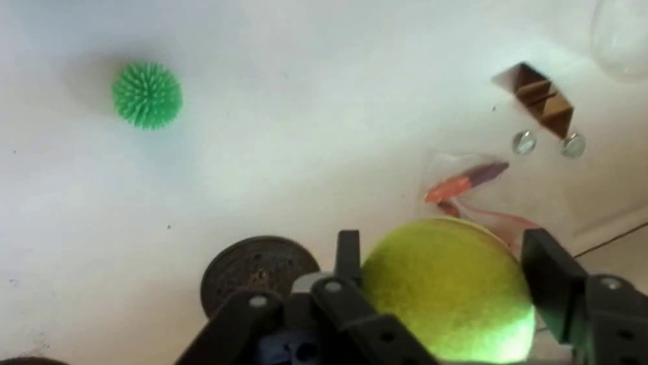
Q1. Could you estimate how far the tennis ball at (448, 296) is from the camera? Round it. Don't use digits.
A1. Five inches

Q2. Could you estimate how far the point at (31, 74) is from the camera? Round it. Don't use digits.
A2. Eleven inches

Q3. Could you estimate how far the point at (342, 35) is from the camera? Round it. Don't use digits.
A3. Twelve inches

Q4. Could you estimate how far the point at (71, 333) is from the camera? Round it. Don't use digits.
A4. Fourteen inches

